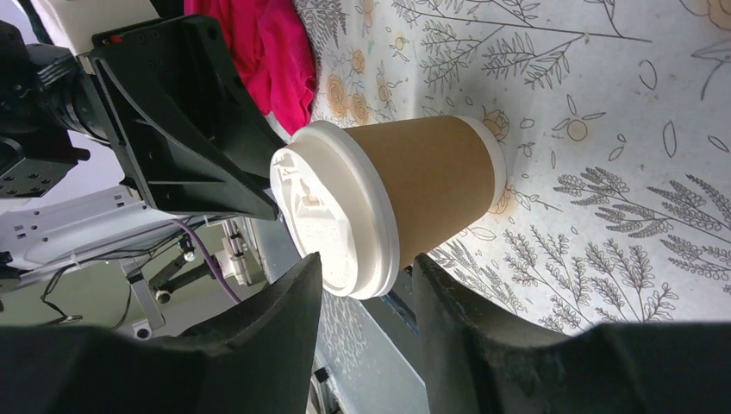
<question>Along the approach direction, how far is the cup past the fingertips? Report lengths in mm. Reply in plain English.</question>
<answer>26 millimeters more.</answer>
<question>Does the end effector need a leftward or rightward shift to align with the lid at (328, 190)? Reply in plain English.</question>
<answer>Left, I think.</answer>
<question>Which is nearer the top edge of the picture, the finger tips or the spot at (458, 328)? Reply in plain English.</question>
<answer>The finger tips are nearer the top of the picture than the spot at (458, 328).</answer>
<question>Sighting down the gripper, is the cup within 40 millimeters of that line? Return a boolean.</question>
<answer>True</answer>
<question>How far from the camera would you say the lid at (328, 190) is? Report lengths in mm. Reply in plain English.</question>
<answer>Approximately 150 millimeters.</answer>
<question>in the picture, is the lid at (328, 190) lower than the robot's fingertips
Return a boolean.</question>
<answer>False.</answer>
